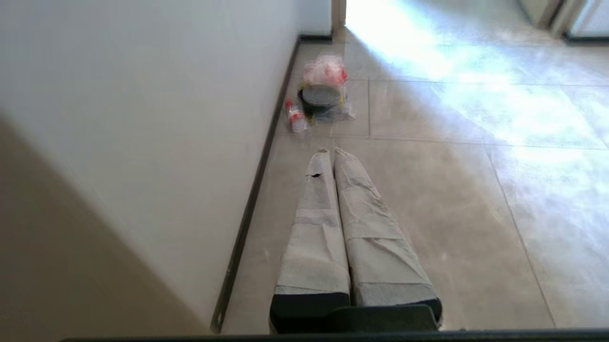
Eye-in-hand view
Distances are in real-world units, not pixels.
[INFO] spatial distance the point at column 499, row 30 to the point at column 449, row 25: 26.2 centimetres
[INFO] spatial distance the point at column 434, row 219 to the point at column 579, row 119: 79.7 centimetres
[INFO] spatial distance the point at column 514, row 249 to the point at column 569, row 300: 15.2 centimetres
